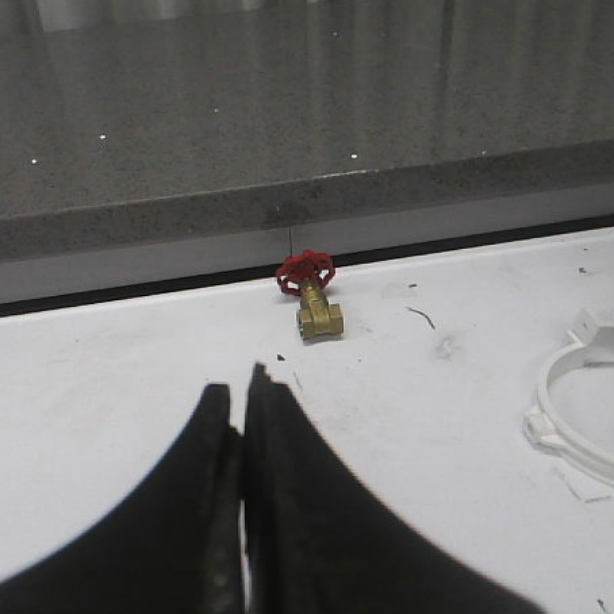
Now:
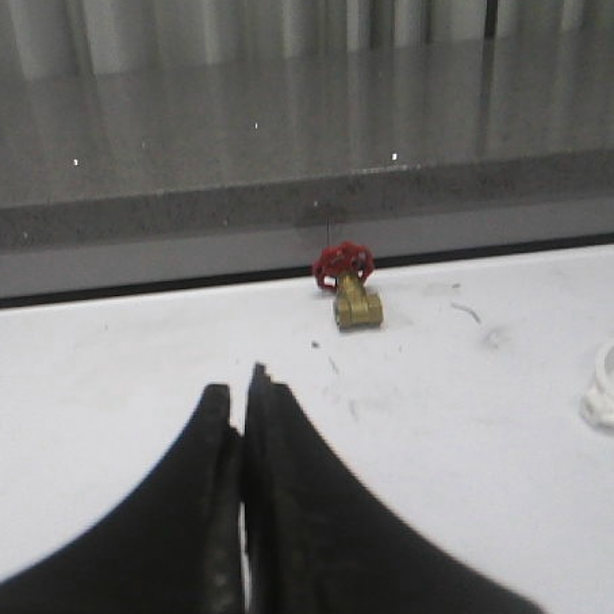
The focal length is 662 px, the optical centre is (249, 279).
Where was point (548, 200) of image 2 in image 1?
[501, 197]
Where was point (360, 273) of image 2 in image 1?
[321, 278]
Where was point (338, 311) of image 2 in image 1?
[302, 322]
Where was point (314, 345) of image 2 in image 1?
[279, 357]
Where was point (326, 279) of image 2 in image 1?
[289, 284]
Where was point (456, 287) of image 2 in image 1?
[412, 288]
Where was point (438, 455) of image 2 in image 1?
[394, 477]
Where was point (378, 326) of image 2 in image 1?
[339, 336]
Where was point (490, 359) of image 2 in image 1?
[442, 369]
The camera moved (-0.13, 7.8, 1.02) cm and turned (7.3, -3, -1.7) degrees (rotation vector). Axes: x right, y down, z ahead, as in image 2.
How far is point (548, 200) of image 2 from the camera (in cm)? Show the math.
Same point in image 1: (501, 197)
Lens distortion: small
Corrected for the turn = (501, 197) rotated by (-7.3, 3, 1.7) degrees = (541, 289)
Parallax in y = 289 − 200 = 89 px
Pixels from centre = 289 − 279 = 10 px
Depth = (focal length × move down − pixels from centre × move ahead) ÷ parallax = (662 × 7.8 − 10 × 1.02) ÷ 89 = (5163.6 − 10.2) ÷ 89 = 5153.4 ÷ 89 = 57.9 cm
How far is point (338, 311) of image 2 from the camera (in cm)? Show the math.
Same point in image 1: (302, 322)
Lens distortion: small
Corrected for the turn = (302, 322) rotated by (-7.3, 3, 1.7) degrees = (336, 410)
Parallax in y = 410 − 311 = 99 px
Pixels from centre = 410 − 279 = 131 px
Depth = (focal length × move down − pixels from centre × move ahead) ÷ parallax = (662 × 7.8 − 131 × 1.02) ÷ 99 = (5163.6 − 133.62) ÷ 99 = 5029.98 ÷ 99 = 50.8 cm
